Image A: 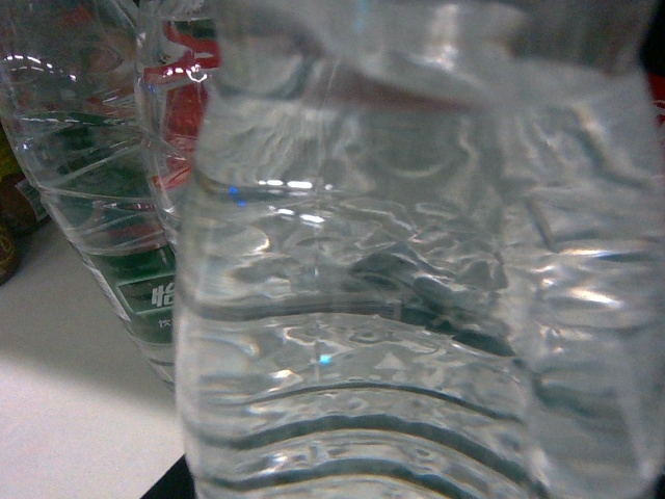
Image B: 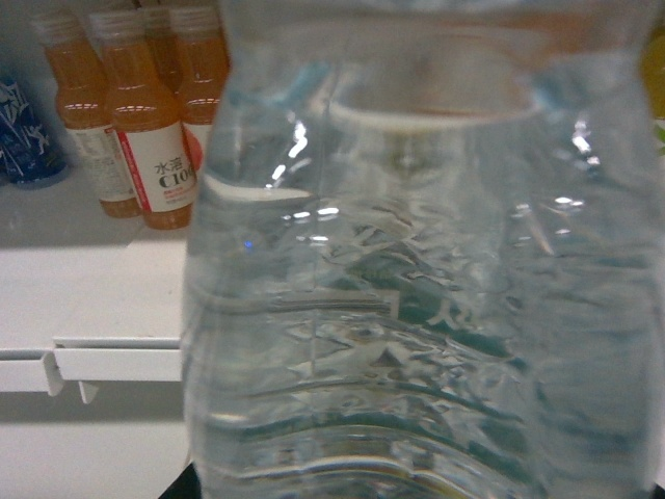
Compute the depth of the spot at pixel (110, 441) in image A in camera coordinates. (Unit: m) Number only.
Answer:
0.217
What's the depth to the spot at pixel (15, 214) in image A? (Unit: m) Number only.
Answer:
0.317
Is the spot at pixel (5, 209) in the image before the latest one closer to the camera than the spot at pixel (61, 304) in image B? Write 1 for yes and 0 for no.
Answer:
1
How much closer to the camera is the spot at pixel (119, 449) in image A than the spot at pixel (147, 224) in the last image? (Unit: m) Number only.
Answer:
0.227
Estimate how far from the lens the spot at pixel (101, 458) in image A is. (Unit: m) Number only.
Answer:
0.211
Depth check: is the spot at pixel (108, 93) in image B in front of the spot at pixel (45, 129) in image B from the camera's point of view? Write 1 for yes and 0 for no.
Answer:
1
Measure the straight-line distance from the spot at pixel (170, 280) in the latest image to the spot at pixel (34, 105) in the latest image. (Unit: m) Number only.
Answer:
0.363
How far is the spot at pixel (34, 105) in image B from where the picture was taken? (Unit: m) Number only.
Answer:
0.531
